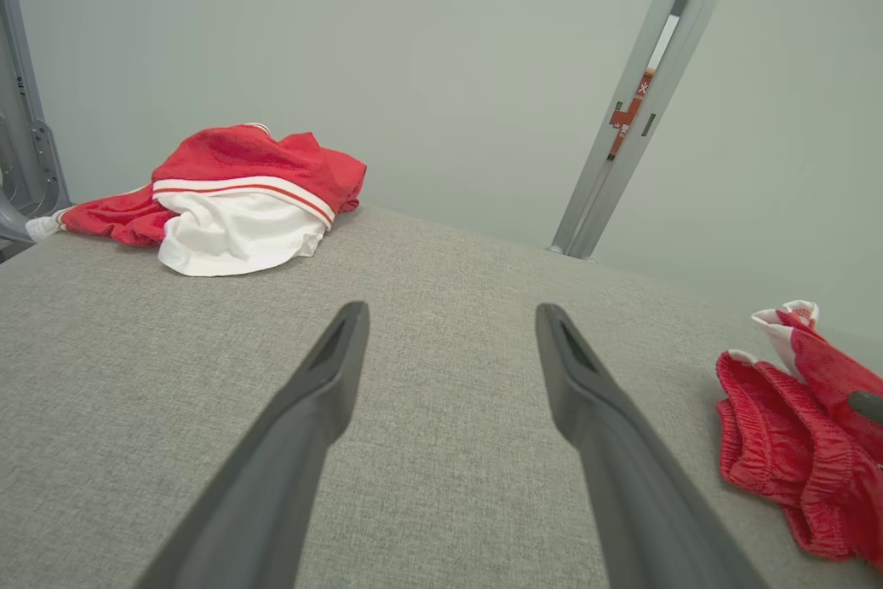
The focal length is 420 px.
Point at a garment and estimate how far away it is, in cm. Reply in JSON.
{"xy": [237, 207], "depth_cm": 31.6}
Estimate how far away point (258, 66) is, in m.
0.66
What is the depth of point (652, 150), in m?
0.67
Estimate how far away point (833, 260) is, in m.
0.73
